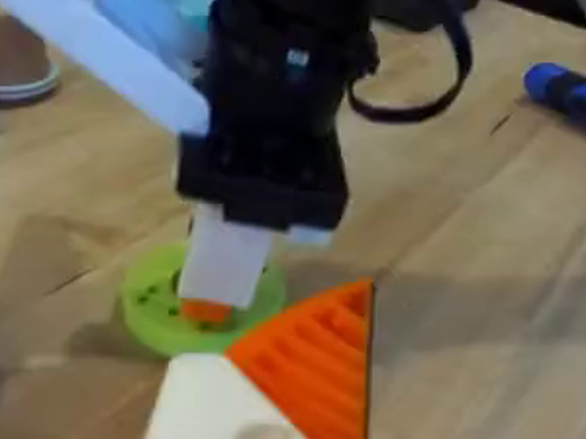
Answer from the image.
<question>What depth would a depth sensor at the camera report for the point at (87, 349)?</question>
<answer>around 37.8 cm</answer>
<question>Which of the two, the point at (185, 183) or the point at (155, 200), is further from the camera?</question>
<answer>the point at (155, 200)</answer>
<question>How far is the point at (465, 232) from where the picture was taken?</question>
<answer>around 49.7 cm</answer>
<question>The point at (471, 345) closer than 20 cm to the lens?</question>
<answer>no</answer>
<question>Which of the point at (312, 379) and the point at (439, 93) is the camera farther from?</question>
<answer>the point at (439, 93)</answer>
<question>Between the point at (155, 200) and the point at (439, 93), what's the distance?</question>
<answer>around 32.1 cm</answer>
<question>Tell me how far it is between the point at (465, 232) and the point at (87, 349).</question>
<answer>around 26.5 cm</answer>
